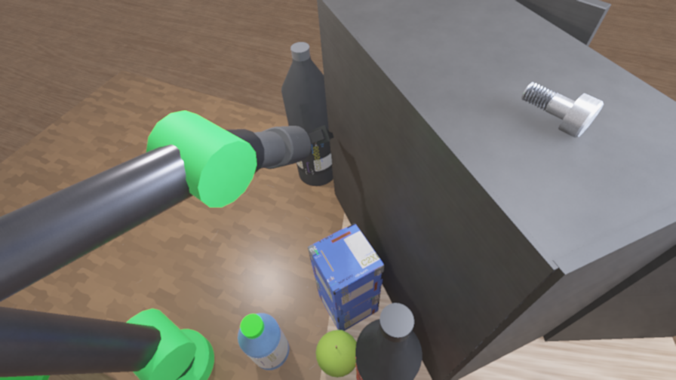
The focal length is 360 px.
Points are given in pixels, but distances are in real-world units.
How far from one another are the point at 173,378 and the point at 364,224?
365mm

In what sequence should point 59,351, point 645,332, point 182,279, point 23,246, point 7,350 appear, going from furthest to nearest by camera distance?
point 182,279 > point 645,332 > point 59,351 > point 7,350 > point 23,246

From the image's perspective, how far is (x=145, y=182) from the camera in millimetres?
316

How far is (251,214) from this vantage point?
0.765 m

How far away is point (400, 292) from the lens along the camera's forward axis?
558 mm

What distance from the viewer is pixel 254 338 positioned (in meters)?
0.491

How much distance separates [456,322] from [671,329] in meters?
0.409

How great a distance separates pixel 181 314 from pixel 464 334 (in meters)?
0.493

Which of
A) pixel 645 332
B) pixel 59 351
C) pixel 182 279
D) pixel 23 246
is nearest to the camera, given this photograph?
pixel 23 246

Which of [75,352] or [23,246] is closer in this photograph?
[23,246]

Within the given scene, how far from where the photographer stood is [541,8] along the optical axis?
1.453 ft

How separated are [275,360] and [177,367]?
13.6cm

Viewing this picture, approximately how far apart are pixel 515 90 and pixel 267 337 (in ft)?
1.411

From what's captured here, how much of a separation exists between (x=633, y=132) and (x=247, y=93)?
2050mm

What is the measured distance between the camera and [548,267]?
22.1 cm

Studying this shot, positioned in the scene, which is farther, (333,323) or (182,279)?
(182,279)

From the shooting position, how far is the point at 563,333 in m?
0.545

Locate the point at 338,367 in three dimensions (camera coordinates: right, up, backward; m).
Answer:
(0.001, -0.260, -0.527)

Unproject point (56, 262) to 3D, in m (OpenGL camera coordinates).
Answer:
(-0.221, -0.056, -0.282)

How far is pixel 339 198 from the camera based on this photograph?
0.748m

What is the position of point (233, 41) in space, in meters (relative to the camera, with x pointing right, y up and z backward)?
(-0.717, 1.023, -2.470)

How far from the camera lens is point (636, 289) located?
407mm

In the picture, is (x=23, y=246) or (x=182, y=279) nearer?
(x=23, y=246)
